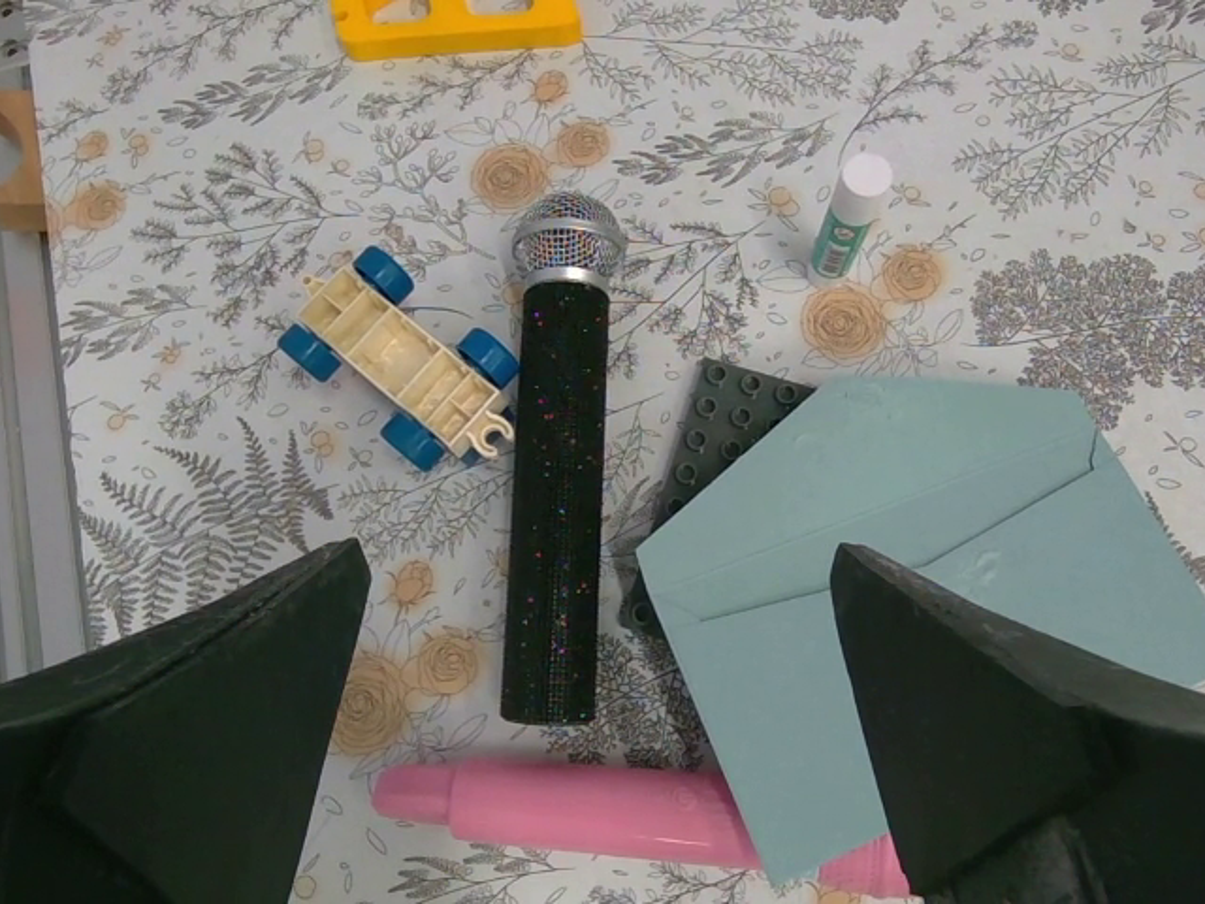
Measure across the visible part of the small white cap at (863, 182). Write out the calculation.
Real span ≈ 2.7 cm
Opposite edges: (848, 223), (875, 155)
Span in the image = √((875 - 848)² + (223 - 155)²) = 73 px
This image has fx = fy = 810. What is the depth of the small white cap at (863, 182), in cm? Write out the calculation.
Distance from the camera = focal length · real span / span in the image = 810 · 2.7 / 73 = 30.0 cm
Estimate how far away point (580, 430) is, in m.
0.34
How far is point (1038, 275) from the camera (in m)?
0.38
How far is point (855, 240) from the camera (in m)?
0.34
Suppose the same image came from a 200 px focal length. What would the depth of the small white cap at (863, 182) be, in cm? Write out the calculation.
Distance from the camera = focal length · real span / span in the image = 200 · 2.7 / 73 = 7.4 cm
